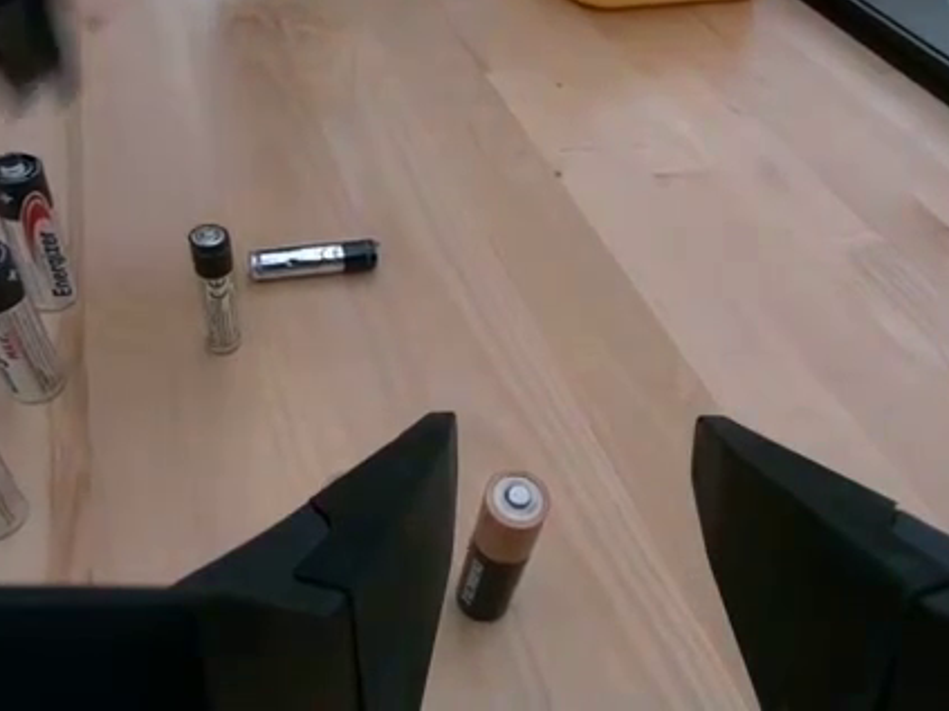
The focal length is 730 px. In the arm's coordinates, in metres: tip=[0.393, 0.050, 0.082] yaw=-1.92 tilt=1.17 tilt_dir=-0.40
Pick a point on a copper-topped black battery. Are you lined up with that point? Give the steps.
Copper-topped black battery: at (505, 543)
Going straight down, the gripper lands at: (510, 670)
Offset right in the image ≈ -0.005 m
Offset up in the image ≈ 0.010 m
Image right, in the arm's axes = (cos(yaw), sin(yaw)) = (cos(-1.92), sin(-1.92)) = (-0.342, -0.940)
Image up, in the arm's axes = (-sin(yaw), cos(yaw)) = (0.940, -0.342)
Move = offset right × image right + offset up × image up = -0.005 × (-0.342, -0.940) + 0.010 × (0.940, -0.342) = (0.011, 0.001) m
New position = tip + move = (0.393, 0.050) + (0.011, 0.001) = (0.404, 0.051) m
Distance to move = √(0.011² + 0.001²) = 0.011 m
Lined up (within 0.02 m)? 0.011 < 0.02, so yes
